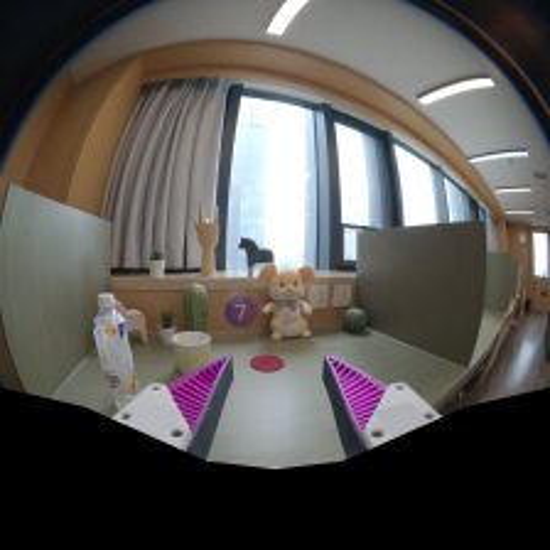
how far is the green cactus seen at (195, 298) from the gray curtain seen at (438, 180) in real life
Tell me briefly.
Estimated: 310.9cm.
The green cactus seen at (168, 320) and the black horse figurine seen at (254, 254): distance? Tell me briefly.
roughly 40.8cm
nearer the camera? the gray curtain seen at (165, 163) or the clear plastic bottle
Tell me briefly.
The clear plastic bottle, I think.
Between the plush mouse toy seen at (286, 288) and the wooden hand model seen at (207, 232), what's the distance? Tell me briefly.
37.2cm or so.
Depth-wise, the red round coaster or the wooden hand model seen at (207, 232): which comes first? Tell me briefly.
I'd say the red round coaster.
